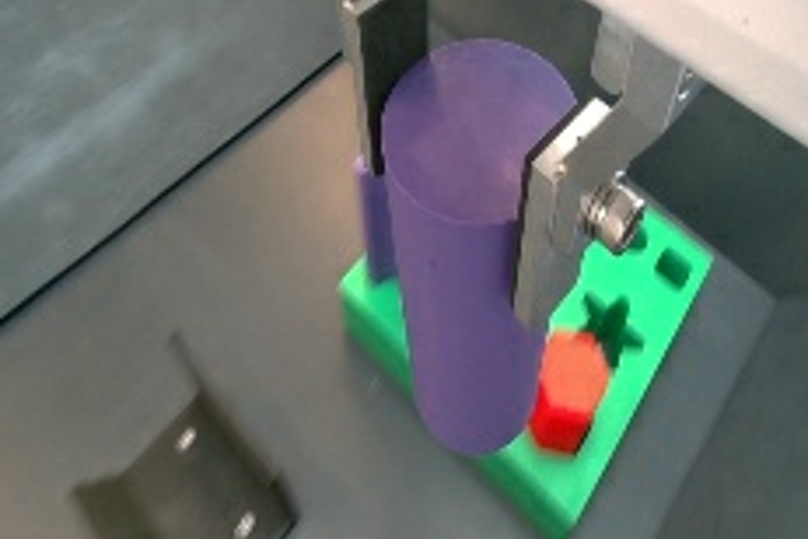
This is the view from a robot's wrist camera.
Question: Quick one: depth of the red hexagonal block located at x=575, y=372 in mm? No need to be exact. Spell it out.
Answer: Three hundred sixty-four millimetres.

